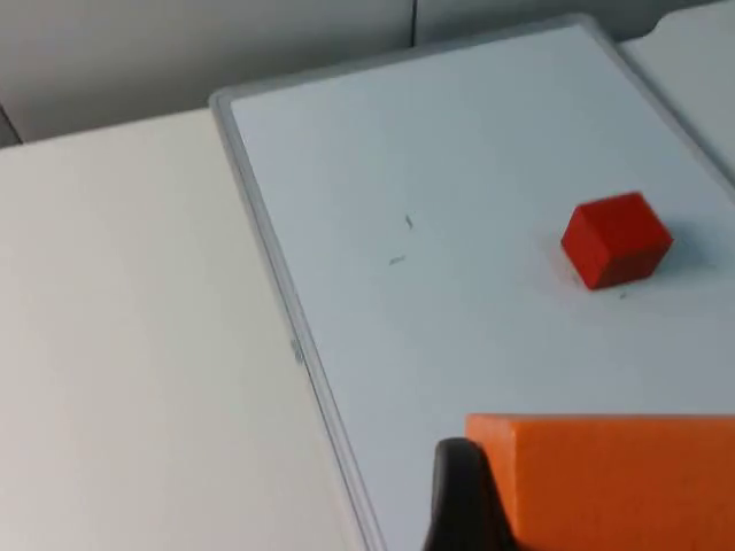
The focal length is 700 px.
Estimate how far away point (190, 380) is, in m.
0.491
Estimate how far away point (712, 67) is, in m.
0.696
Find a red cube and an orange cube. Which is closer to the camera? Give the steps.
Red cube: pixel (617, 239), depth: about 49.2 cm
Orange cube: pixel (621, 476), depth: about 9.0 cm
Compare the depths: 9.0 < 49.2
Closer to the camera: orange cube
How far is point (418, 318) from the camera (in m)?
0.513
